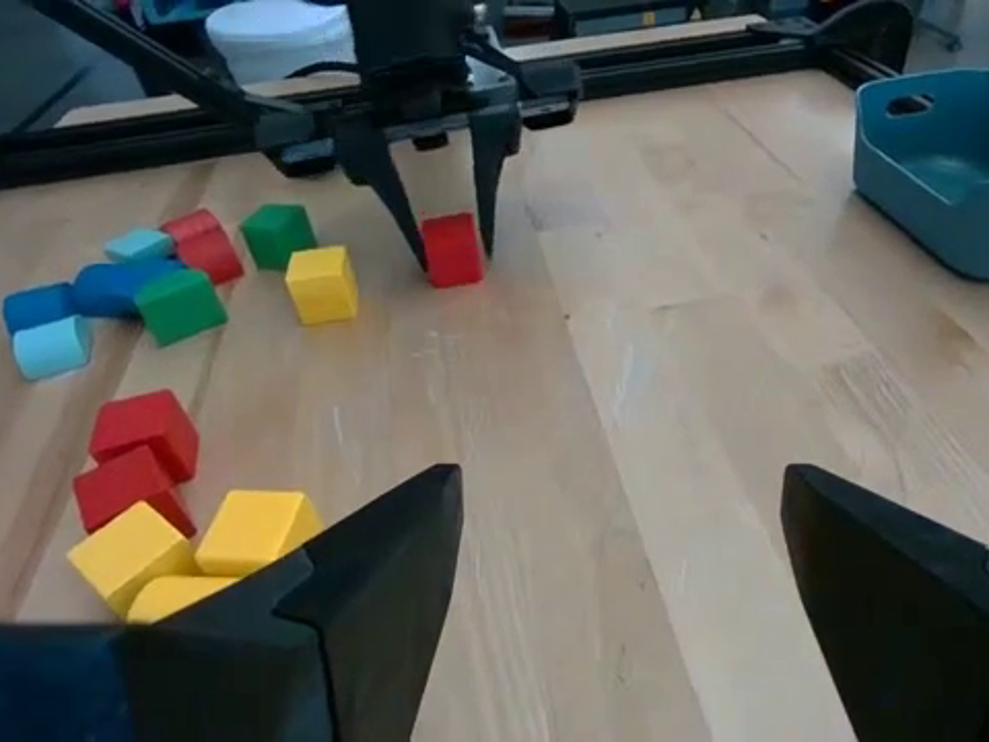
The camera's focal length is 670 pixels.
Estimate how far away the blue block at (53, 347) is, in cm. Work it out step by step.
Physical size ≈ 2.6 cm
Endpoints: (46, 323), (60, 371)
Size in the image = sqrt((60 - 46)^2 + (371 - 323)^2) = 50 px
Distance = focal length * physical size / size in the image = 670 * 2.6 / 50 = 34.8 cm
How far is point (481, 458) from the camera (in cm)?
29.0
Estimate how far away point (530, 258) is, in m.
0.40
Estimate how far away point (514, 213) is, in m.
0.45
